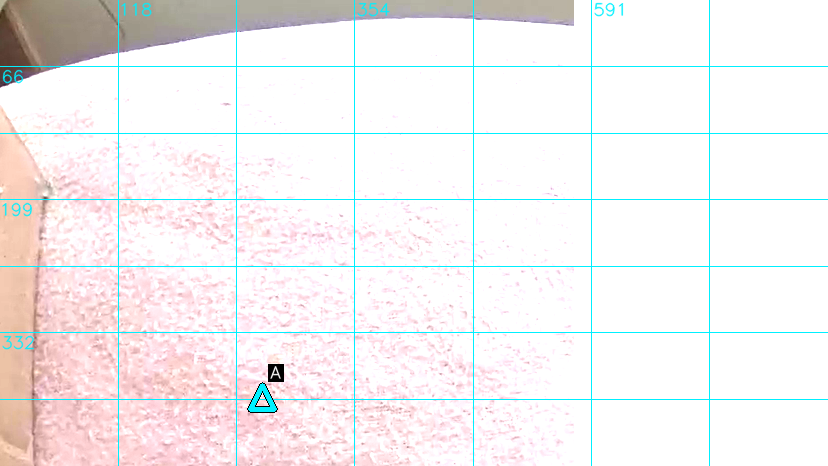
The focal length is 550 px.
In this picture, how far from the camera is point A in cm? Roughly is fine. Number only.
13

